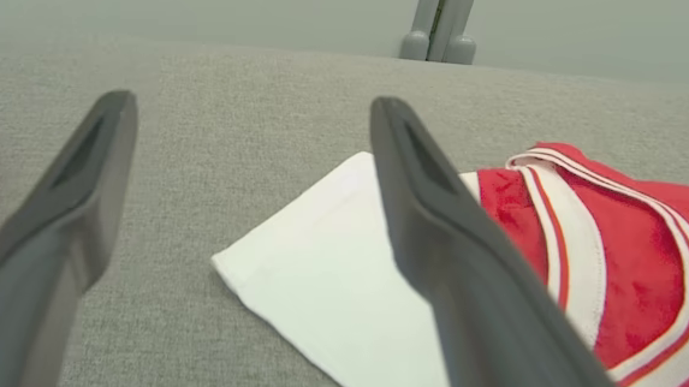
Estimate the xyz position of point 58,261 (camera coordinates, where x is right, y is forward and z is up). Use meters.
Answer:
(-0.036, 0.071, -0.009)

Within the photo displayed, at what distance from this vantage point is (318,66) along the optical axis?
450 mm

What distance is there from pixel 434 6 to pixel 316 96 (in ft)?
1.680

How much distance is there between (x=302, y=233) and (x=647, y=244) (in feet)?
0.504

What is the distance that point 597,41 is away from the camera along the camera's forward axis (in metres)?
0.927

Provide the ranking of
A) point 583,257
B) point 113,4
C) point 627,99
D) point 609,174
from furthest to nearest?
point 113,4 > point 627,99 > point 609,174 > point 583,257

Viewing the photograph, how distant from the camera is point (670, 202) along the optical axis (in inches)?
12.68

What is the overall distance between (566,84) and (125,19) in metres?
0.579

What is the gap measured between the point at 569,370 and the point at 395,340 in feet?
0.649

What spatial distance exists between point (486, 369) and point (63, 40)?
0.431 m

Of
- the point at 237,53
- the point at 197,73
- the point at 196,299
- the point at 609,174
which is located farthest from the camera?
the point at 237,53

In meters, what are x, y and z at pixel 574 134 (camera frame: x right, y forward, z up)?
(0.154, 0.430, 0.043)

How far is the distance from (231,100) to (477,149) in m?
0.160

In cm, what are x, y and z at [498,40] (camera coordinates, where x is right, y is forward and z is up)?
(22.8, 90.1, 23.1)

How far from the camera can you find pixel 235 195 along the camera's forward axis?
12.16 inches

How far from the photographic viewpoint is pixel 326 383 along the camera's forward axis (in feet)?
0.803

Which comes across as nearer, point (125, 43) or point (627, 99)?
point (125, 43)

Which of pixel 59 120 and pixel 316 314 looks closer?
pixel 316 314

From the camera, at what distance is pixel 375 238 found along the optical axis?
29.8 cm

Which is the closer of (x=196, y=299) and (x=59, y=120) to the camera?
(x=196, y=299)

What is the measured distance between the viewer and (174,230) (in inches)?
11.10

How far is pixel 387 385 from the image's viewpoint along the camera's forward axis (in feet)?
0.812

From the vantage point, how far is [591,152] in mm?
414
